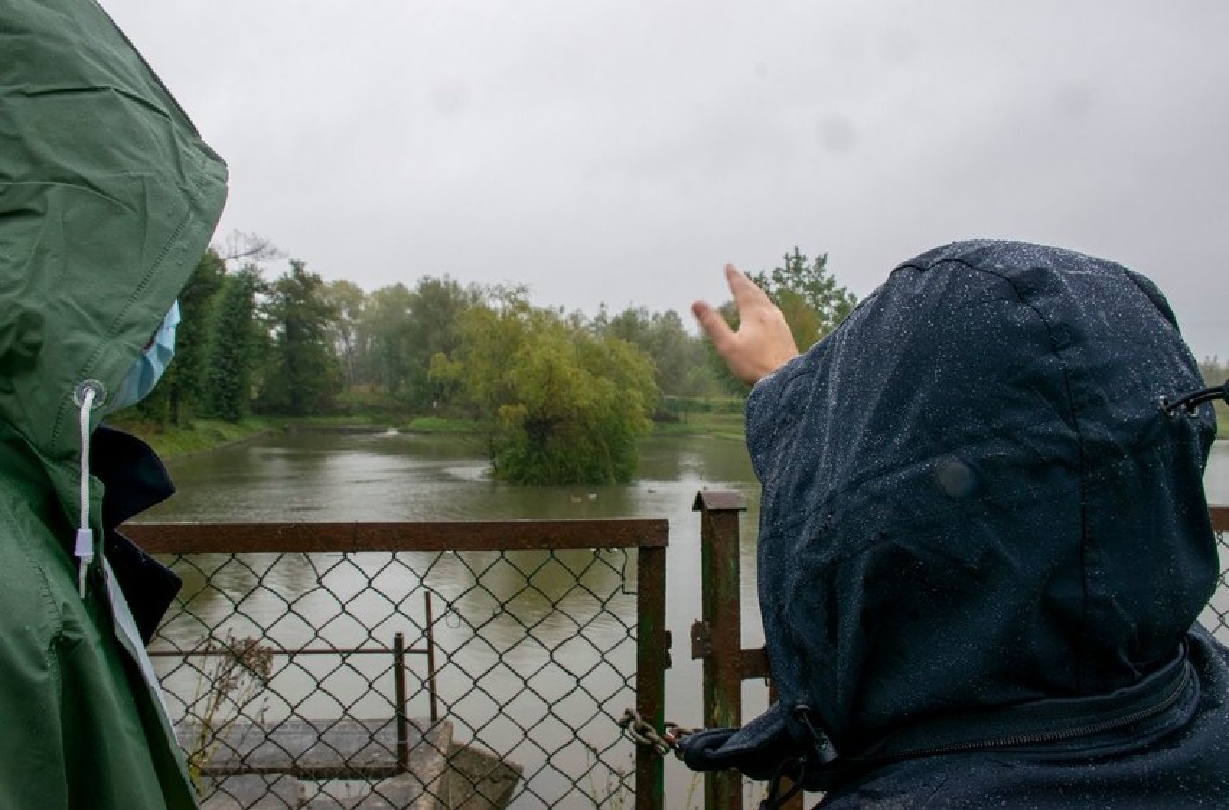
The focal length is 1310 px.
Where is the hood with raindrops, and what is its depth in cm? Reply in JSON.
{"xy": [981, 492], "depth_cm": 84.0}
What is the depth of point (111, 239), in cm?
93.2
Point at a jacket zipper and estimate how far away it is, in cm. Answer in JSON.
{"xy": [1053, 734], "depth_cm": 84.3}
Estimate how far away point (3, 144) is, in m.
0.923
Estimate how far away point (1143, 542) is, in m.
0.837
